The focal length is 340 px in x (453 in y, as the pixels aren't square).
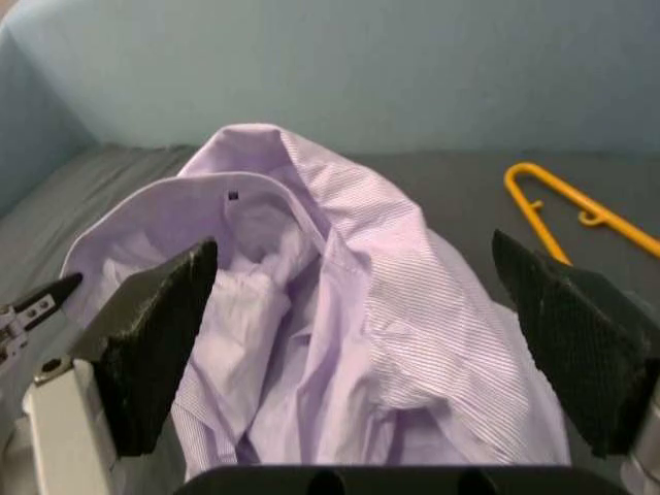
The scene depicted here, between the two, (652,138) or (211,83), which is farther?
(211,83)

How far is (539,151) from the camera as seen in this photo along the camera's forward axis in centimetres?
53.2

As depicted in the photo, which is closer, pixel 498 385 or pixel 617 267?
pixel 498 385

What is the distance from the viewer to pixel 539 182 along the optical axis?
46.9 centimetres

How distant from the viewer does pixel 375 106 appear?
640 millimetres

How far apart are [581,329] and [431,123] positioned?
569 millimetres

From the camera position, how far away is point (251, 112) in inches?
31.32

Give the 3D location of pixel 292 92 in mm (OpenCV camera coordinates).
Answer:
(-71, -251, 711)

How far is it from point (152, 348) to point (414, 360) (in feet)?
0.662

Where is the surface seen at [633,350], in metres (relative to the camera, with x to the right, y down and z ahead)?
(0.064, 0.016, 0.068)

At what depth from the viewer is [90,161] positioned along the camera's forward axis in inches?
43.43

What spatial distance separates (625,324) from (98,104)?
53.11 inches

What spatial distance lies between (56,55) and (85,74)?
122mm

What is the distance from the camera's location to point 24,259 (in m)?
0.787

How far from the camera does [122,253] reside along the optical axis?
36.9cm

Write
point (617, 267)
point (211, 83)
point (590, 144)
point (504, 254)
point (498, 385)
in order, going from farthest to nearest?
point (211, 83)
point (590, 144)
point (617, 267)
point (498, 385)
point (504, 254)

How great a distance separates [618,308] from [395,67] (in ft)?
1.861

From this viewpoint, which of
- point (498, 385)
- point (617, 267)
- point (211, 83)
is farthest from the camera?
point (211, 83)

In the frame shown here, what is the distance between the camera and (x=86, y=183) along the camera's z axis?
3.236 ft

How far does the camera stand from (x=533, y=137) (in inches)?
21.17

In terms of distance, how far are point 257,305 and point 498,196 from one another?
362 mm

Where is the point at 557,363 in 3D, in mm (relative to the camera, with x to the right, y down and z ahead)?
(64, 23, 91)
